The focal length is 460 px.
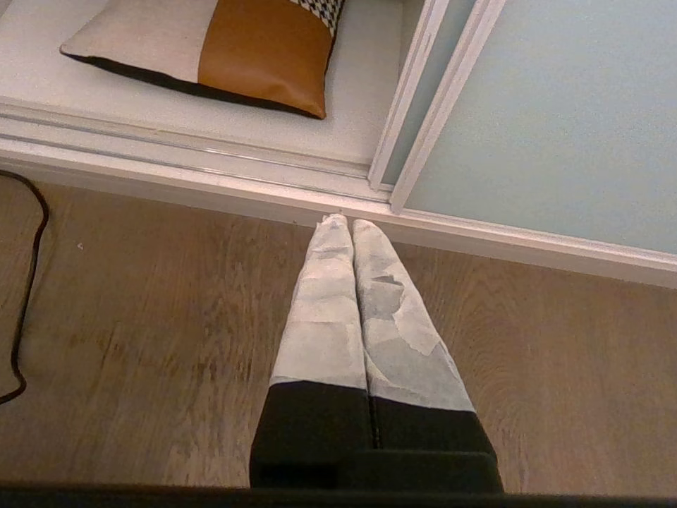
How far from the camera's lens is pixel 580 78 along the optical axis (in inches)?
20.49

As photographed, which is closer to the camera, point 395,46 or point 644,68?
point 644,68

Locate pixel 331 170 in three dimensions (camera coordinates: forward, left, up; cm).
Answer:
(78.8, 1.3, 14.4)

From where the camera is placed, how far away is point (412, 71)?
532 mm

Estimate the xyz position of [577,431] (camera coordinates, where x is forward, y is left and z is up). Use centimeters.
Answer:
(74.5, -37.9, -28.3)

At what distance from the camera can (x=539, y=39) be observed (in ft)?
1.578

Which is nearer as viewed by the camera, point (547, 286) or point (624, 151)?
point (624, 151)

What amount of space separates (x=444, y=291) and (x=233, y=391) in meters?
0.393

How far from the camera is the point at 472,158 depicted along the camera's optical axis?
648 millimetres

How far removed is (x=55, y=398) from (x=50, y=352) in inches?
2.80

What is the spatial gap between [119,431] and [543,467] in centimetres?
63.4

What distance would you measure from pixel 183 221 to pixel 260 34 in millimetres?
339

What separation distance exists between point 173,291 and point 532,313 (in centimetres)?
61.7

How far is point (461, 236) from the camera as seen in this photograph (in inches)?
31.67

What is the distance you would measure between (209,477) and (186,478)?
0.100ft

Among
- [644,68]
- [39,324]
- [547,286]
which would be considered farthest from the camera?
[547,286]

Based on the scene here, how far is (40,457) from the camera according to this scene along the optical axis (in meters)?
0.595

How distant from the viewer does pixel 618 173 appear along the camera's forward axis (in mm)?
657

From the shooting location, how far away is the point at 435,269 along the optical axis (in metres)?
0.820

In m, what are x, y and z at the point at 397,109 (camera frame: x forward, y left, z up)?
(0.611, -0.077, 0.192)

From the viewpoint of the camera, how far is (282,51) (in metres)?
0.735

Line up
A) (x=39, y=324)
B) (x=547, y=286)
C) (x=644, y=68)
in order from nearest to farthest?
(x=644, y=68), (x=39, y=324), (x=547, y=286)

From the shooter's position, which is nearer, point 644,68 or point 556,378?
point 644,68
